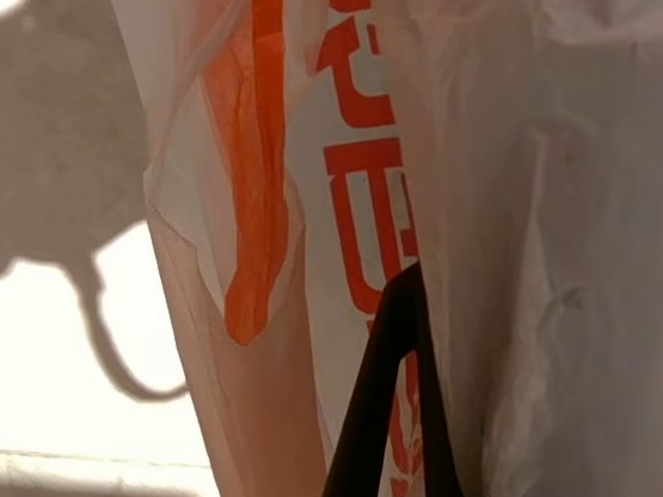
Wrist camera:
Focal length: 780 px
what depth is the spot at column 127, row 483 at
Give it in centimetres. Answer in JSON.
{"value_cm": 38.8}

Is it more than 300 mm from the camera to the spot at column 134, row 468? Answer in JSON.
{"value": true}

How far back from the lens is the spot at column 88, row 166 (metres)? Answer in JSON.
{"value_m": 0.339}

